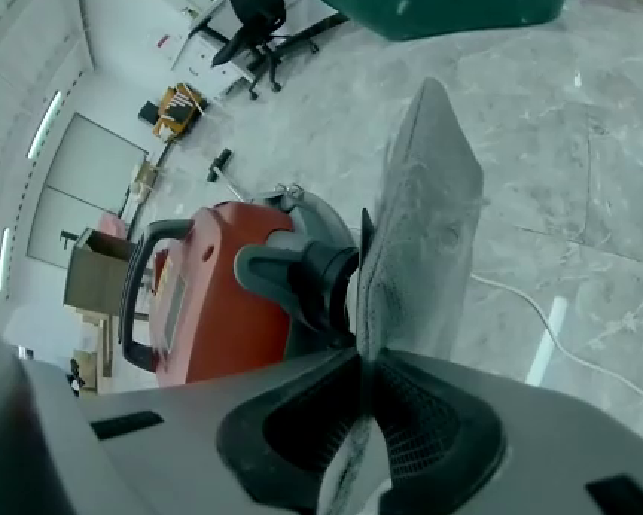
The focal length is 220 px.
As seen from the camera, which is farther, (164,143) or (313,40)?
(164,143)

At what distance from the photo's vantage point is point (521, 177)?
14.09 inches

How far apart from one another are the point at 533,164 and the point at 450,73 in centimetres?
45.8

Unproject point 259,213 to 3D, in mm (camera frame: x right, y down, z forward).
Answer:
(-53, -37, 190)

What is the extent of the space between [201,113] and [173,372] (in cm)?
421.8

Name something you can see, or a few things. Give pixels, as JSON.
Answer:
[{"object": "grey bag", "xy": [421, 218]}]

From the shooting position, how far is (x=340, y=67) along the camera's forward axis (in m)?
0.956

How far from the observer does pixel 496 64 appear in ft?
1.408

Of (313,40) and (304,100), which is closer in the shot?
(304,100)

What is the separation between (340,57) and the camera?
3.286 ft

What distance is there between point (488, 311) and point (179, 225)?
0.502 meters

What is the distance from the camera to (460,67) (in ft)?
1.677

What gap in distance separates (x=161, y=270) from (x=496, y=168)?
2.168 ft

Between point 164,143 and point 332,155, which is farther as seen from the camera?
point 164,143

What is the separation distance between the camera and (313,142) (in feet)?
2.877

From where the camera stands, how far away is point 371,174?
0.635 metres

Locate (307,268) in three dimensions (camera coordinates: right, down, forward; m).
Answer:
(-0.009, 0.007, 0.139)

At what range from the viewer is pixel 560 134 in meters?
0.301
